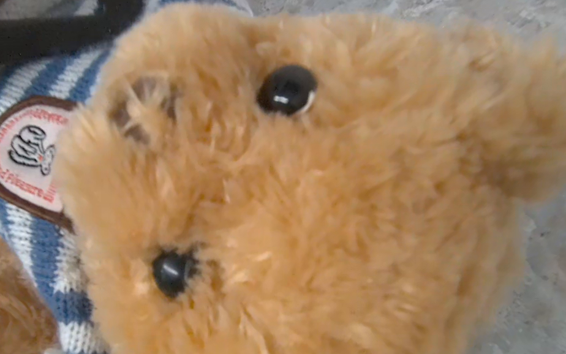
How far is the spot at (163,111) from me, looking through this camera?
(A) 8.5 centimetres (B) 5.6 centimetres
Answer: A
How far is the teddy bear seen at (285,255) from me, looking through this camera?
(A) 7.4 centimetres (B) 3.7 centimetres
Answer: A
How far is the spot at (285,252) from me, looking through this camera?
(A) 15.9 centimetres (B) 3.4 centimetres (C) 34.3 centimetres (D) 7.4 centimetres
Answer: D
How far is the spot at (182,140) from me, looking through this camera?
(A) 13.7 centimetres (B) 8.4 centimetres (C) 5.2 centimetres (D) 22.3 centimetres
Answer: B
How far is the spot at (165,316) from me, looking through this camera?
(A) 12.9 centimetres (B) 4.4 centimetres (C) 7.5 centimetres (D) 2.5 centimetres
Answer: C
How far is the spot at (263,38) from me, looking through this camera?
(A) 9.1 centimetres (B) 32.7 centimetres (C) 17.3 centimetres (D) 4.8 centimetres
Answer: A
